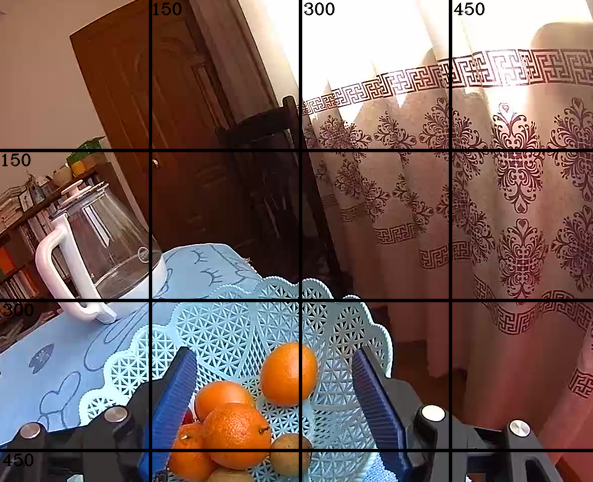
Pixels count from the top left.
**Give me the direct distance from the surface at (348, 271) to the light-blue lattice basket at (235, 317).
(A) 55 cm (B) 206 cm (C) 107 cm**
(C)

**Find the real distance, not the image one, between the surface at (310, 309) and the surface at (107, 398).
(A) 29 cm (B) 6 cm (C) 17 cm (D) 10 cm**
(C)

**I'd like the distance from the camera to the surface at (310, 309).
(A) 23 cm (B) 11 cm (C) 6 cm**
(A)

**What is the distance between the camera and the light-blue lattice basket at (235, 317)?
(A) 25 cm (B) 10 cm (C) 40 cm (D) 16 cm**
(A)

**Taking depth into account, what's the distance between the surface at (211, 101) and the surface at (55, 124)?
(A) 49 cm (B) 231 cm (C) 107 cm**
(C)

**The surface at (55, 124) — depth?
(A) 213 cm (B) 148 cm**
(B)

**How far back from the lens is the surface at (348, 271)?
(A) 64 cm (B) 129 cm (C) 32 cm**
(B)

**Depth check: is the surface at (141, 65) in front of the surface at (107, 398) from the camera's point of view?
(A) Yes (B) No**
(B)

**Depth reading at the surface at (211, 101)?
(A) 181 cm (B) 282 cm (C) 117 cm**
(A)

